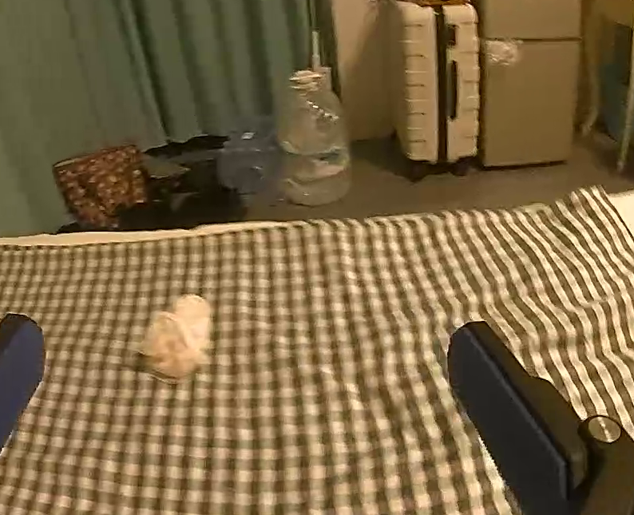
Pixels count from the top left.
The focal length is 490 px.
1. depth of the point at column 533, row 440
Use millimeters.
82 mm
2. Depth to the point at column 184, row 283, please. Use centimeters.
51.3 cm
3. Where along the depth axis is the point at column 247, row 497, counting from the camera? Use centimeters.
33.1 cm
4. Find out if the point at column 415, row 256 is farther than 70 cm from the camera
No
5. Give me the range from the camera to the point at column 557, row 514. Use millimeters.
71 mm
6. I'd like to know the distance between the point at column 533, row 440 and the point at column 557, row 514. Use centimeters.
1.6 cm
